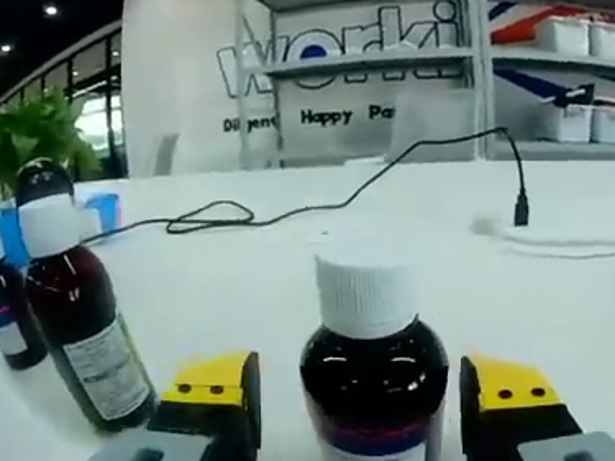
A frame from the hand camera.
The range from the camera to the surface at (214,196) is 2.3 ft.
The surface at (581,273) is at a depth of 0.7 ft.
The 3D distance between the surface at (214,196) and the surface at (263,130) comes to 7.0 ft.
The estimated depth of the surface at (263,130) from the camera is 8.9 ft.
From where the picture was taken, the surface at (448,114) is about 5.1 ft away.
Between the surface at (105,128) and the surface at (151,33), the one closer to the camera is the surface at (151,33).
